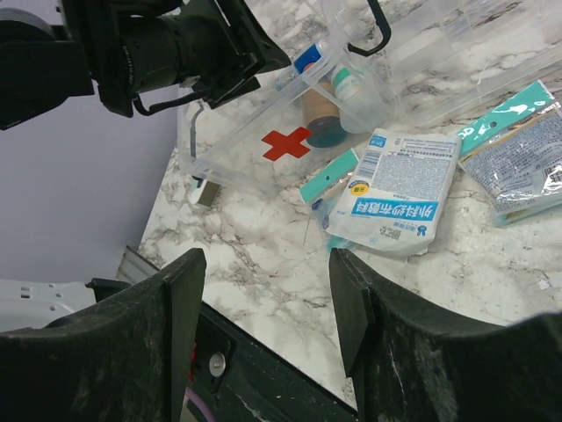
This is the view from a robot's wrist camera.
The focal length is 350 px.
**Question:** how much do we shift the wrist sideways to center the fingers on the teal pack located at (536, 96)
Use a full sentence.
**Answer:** The sideways correction needed to align the end effector with the teal pack located at (536, 96) is 199 millimeters right.

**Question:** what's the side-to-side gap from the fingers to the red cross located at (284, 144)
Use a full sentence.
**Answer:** The horizontal offset in the image from the tool tip to the red cross located at (284, 144) is 11 millimeters right.

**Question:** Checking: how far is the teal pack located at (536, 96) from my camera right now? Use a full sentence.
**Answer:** The distance between the lens and the teal pack located at (536, 96) is 255 millimeters.

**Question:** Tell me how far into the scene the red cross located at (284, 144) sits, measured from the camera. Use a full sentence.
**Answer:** Seen from the camera, the red cross located at (284, 144) lies at a depth of 346 millimeters.

